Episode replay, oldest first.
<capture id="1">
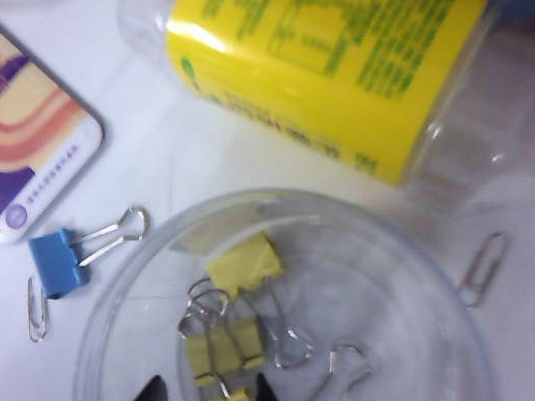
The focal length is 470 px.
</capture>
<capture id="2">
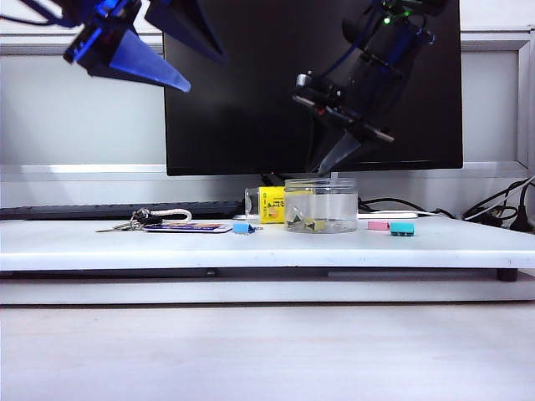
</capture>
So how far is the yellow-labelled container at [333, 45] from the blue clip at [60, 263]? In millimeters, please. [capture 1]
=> 137 mm.
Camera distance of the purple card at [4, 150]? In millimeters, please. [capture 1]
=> 209 mm.
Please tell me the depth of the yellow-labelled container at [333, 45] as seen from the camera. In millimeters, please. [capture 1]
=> 130 mm.
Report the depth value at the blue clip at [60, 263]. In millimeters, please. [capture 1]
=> 190 mm.
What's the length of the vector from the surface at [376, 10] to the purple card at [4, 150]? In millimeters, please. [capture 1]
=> 171 mm.
